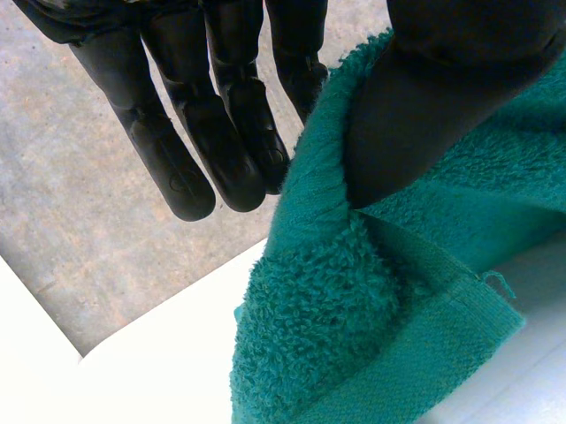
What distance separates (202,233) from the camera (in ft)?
2.166

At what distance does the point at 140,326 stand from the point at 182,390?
27.2 centimetres

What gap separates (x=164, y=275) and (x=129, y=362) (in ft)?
0.597

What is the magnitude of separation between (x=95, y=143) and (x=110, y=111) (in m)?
0.061

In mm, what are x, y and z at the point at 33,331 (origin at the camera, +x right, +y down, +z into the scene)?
(-402, 188, 551)

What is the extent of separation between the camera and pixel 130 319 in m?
0.643

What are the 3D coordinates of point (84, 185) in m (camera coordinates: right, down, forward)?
(-0.348, -0.052, 0.601)

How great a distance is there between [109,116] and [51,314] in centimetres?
36.4

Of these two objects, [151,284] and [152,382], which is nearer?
[152,382]

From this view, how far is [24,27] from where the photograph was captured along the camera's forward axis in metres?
0.557

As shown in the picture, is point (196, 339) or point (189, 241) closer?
point (196, 339)

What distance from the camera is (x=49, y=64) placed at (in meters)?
0.570

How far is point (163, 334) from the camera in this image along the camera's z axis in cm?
53.0

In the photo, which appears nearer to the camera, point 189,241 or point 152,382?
point 152,382

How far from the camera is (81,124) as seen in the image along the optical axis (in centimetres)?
59.1

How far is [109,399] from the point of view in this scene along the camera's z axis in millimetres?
434

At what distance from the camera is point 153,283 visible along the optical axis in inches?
25.46
